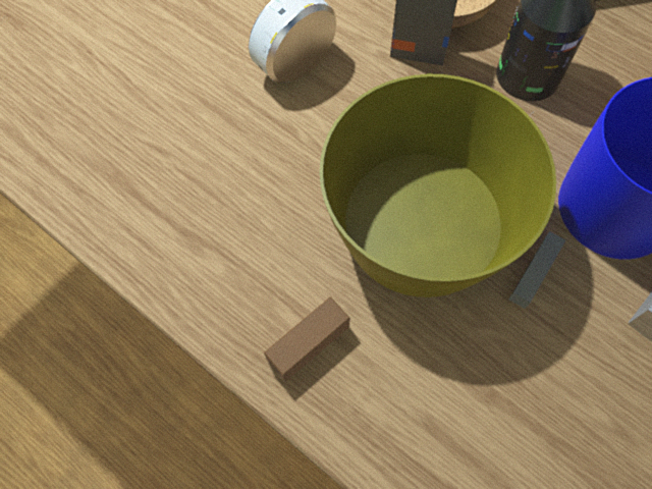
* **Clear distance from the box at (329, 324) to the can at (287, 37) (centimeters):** 21.9
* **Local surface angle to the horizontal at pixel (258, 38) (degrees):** 58
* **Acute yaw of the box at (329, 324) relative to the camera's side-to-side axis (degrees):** 41
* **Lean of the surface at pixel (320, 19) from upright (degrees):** 0
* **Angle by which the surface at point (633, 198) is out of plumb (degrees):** 0
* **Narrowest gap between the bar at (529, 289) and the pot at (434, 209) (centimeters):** 2.3
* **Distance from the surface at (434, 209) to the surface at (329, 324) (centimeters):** 14.7
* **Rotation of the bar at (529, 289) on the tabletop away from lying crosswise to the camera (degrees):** 56
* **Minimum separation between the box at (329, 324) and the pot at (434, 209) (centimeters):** 3.5
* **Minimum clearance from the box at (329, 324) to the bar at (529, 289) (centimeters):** 13.6
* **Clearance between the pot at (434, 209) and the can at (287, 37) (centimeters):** 10.3
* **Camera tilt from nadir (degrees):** 23
